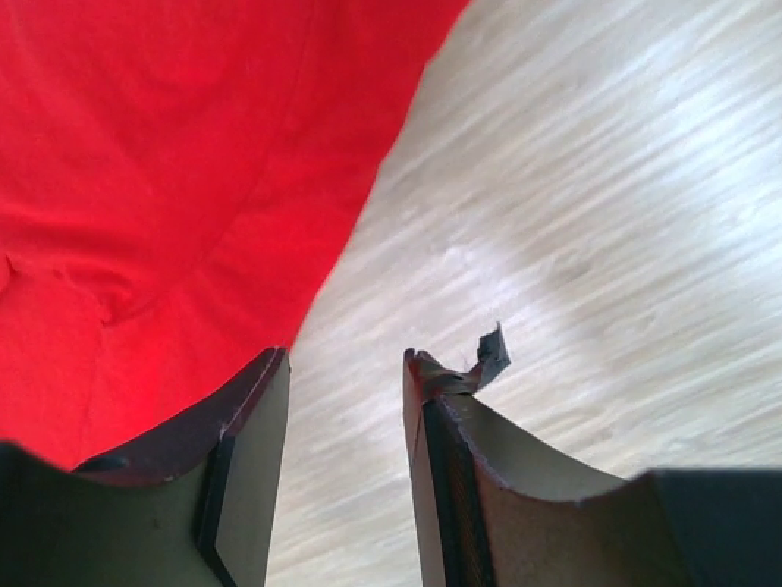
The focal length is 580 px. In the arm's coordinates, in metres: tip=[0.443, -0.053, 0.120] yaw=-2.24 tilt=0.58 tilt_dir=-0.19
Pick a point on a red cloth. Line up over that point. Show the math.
Red cloth: at (138, 132)
Spot straight below the gripper: (419, 249)
Error right in the image: about -0.123 m
Error up in the image: about 0.044 m
Image right, in the arm's axes = (cos(yaw), sin(yaw)) = (cos(-2.24), sin(-2.24)) = (-0.620, -0.784)
Image up, in the arm's axes = (-sin(yaw), cos(yaw)) = (0.784, -0.620)
Move = error right * image right + error up * image up = -0.123 * (-0.620, -0.784) + 0.044 * (0.784, -0.620) = (0.111, 0.069) m
New position = tip + move = (0.443, -0.053) + (0.111, 0.069) = (0.554, 0.016) m
Length of the move = sqrt(0.111^2 + 0.069^2) = 0.131 m
Lined up already (within 0.02 m)? 0.131 >= 0.02, so no
